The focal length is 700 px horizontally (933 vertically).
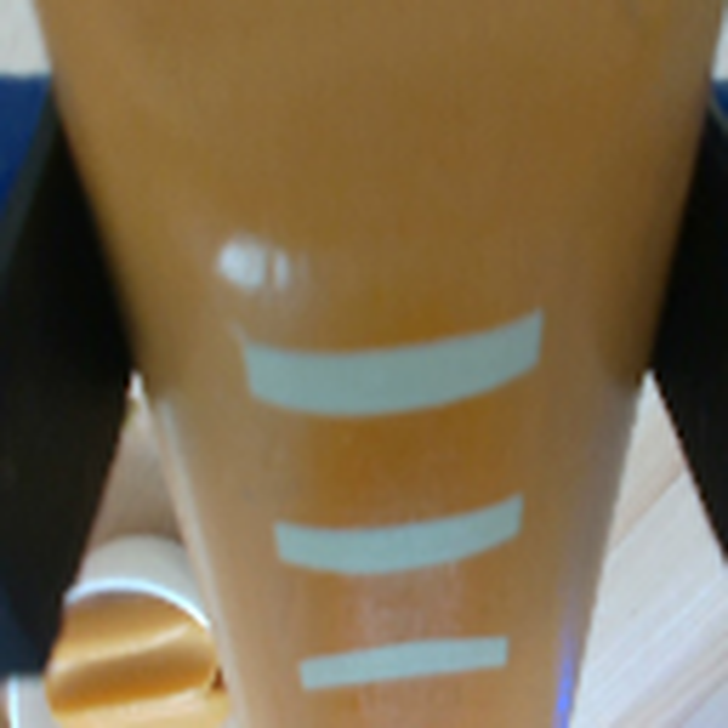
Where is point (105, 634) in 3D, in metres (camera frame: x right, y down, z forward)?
(-0.128, 0.100, 0.349)

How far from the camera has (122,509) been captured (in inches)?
13.90

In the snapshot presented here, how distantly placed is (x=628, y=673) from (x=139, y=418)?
0.938ft

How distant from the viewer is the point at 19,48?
285 mm

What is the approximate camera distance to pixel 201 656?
1.143 ft

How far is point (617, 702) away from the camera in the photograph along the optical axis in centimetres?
40.5

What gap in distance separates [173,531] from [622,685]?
10.13 inches

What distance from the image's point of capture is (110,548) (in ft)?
1.146

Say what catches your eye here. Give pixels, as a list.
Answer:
- bread (383, 287)

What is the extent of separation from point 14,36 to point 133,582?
18.8cm

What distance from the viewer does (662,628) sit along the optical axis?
1.279 ft

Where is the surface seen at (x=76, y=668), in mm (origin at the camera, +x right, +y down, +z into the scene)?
(-142, 113, 350)

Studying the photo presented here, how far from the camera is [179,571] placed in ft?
1.134

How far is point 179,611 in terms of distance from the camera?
1.137 ft

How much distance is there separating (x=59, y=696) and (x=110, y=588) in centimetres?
4.9
